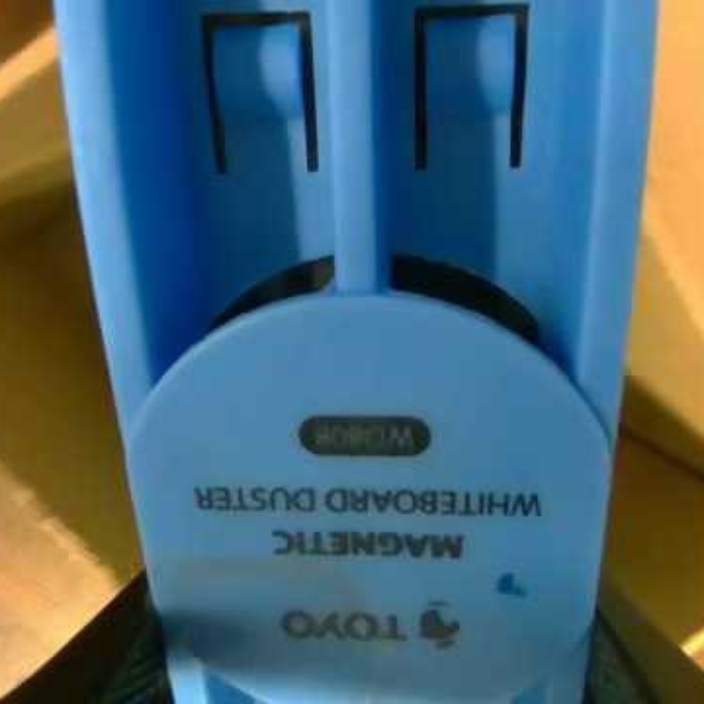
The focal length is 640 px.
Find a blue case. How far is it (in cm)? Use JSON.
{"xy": [362, 163], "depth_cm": 6.1}
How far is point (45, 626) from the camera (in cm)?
23.3
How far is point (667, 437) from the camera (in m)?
0.197
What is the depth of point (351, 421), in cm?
6.3
